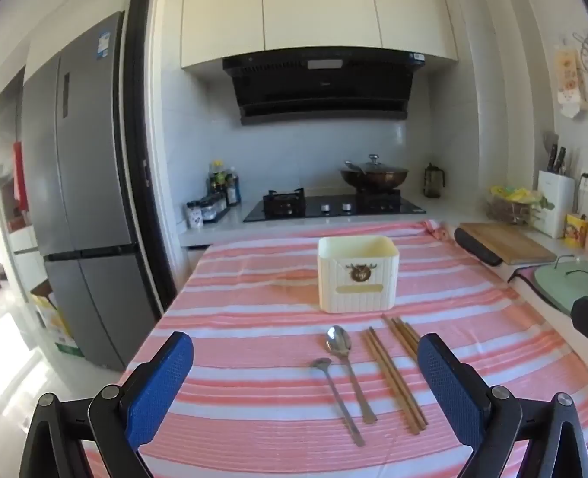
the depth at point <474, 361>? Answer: Approx. 33.8 cm.
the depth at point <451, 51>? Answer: Approx. 84.6 cm.
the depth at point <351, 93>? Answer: Approx. 116.0 cm.
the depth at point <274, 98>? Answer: Approx. 119.0 cm.
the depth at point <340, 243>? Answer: Approx. 60.1 cm.
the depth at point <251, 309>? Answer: Approx. 56.5 cm.
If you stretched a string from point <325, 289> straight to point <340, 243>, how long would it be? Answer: Approx. 12.9 cm.
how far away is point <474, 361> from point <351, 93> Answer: Approx. 123.9 cm.
